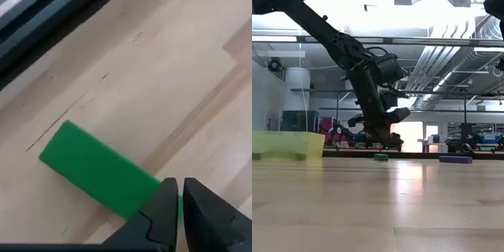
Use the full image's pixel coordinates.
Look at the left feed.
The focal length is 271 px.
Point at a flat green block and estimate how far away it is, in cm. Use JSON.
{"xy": [101, 170], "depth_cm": 12.6}
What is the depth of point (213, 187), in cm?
14.2
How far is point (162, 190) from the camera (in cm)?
9.1
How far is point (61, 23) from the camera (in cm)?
15.6
